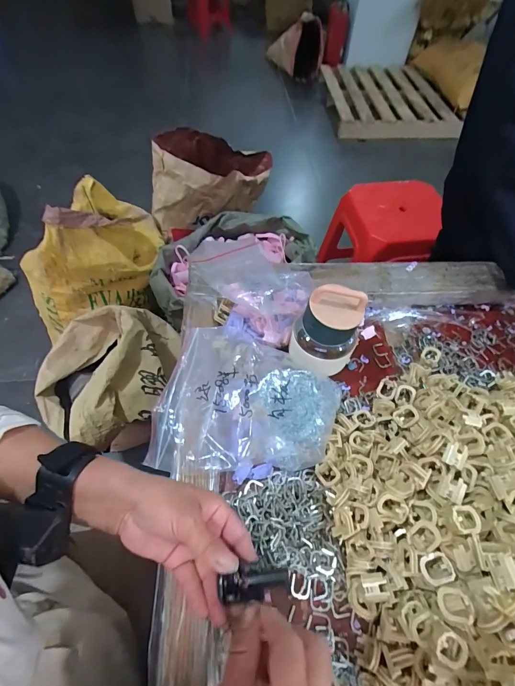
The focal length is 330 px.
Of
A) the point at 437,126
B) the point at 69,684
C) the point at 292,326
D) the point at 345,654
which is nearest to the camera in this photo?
the point at 69,684

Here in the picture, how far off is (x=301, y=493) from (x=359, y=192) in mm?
938

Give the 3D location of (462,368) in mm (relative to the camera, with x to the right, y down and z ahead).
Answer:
(273, 34, 438)

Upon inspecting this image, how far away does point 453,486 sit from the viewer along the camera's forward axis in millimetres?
292

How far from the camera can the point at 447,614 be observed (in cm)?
25.0

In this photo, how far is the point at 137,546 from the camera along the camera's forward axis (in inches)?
10.44

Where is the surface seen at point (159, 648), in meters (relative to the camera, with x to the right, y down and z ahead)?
(-0.081, 0.251, 0.269)

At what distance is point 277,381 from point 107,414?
1.317ft

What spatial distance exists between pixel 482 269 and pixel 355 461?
14.13 inches

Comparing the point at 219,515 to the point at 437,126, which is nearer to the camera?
the point at 219,515

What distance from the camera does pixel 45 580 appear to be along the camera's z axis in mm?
315

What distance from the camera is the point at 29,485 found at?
284mm

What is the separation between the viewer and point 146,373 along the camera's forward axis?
27.21 inches

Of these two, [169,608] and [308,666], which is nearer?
[308,666]

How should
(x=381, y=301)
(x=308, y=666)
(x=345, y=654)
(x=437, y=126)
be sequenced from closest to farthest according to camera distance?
(x=308, y=666) < (x=345, y=654) < (x=381, y=301) < (x=437, y=126)

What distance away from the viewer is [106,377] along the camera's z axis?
624mm

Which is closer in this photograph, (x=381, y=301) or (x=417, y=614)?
(x=417, y=614)

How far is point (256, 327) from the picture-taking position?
1.362 feet

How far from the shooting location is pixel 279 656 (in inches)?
7.60

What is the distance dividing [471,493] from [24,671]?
0.360 metres

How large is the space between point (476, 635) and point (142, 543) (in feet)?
0.857

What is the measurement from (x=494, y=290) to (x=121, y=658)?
2.062 ft

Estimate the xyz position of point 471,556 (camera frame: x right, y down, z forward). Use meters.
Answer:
(0.170, 0.169, 0.260)
